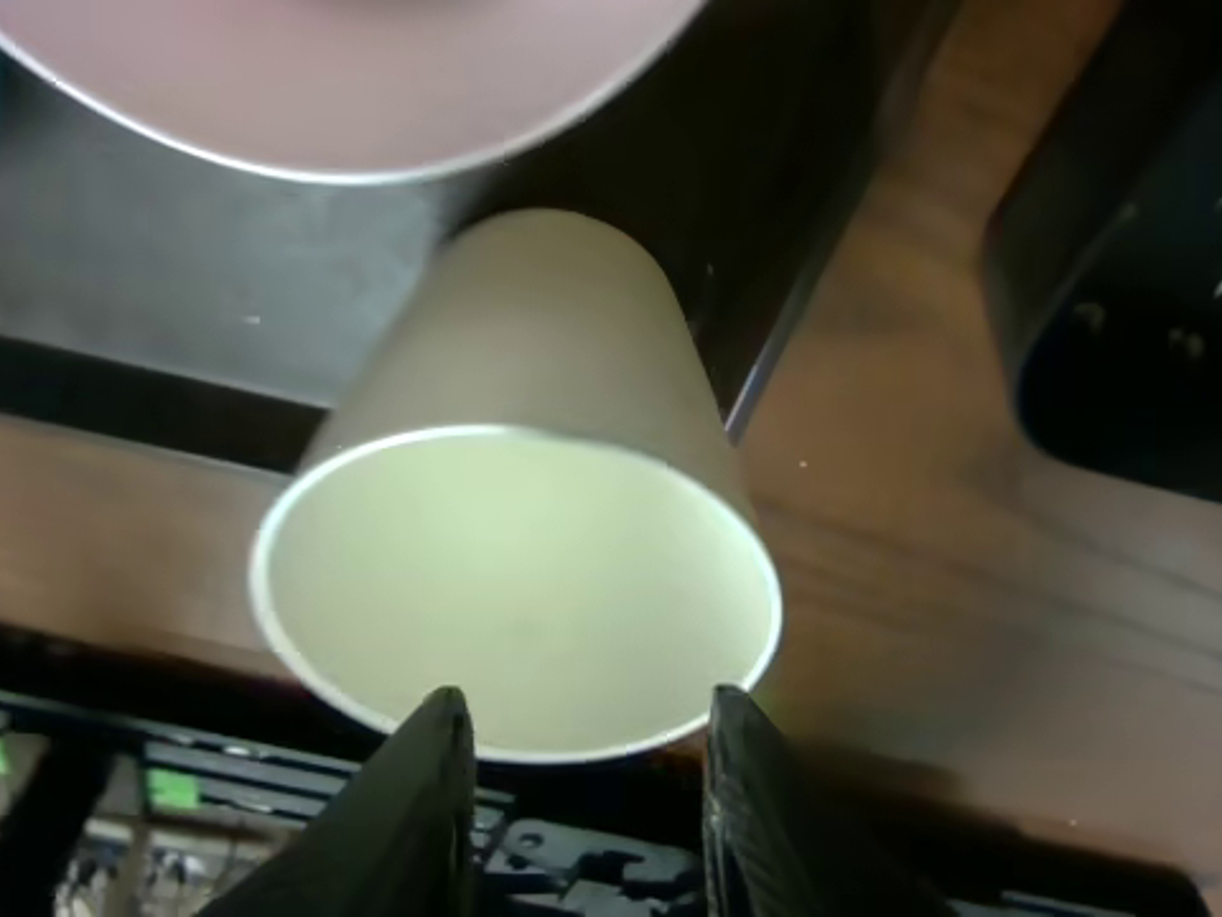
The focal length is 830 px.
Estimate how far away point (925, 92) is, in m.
0.15
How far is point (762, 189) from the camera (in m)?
0.17
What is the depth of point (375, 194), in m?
0.17
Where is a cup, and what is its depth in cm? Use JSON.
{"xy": [523, 551], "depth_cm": 17.2}
